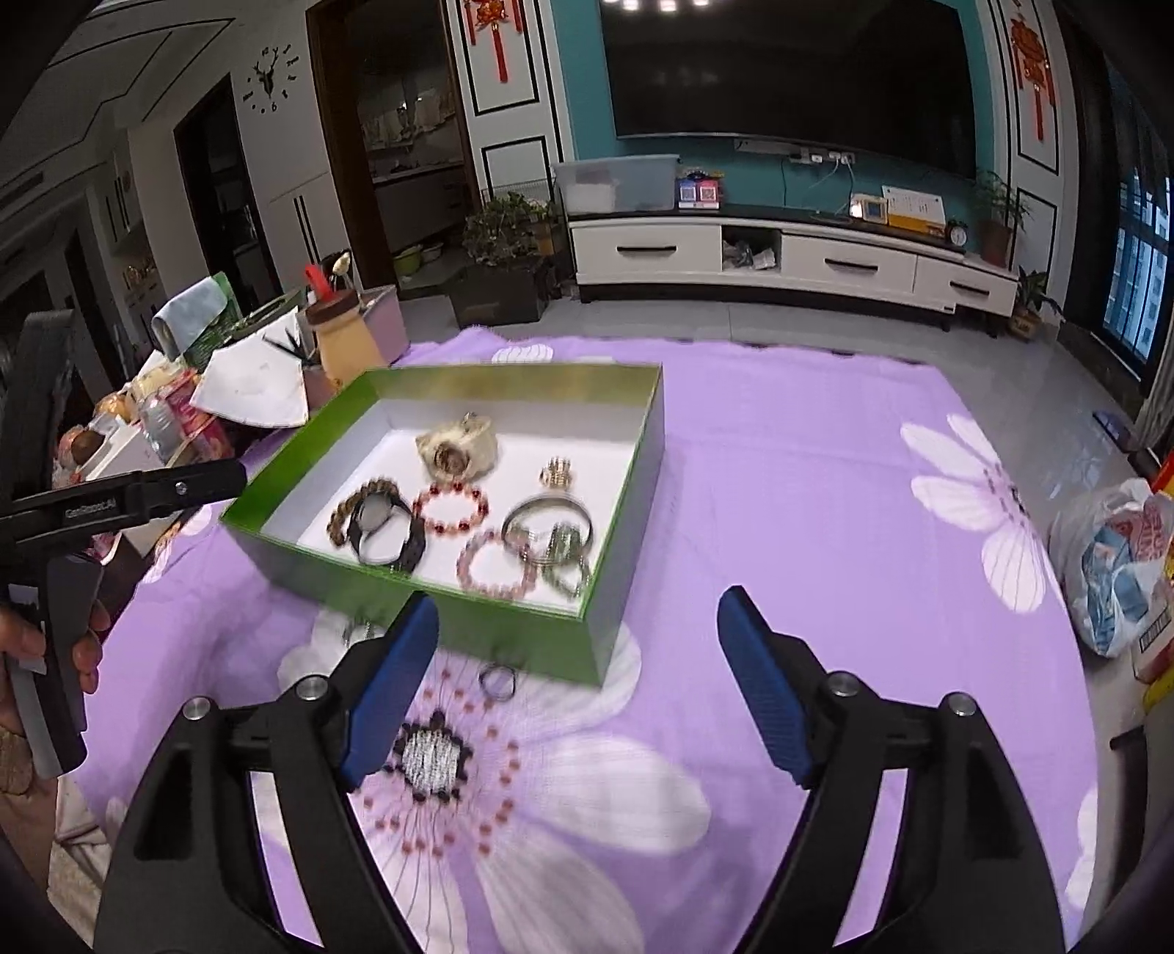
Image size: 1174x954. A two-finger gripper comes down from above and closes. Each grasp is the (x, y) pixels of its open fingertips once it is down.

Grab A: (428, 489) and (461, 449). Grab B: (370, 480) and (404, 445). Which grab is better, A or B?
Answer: A

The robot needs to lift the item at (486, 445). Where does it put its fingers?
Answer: [[411, 456], [501, 465]]

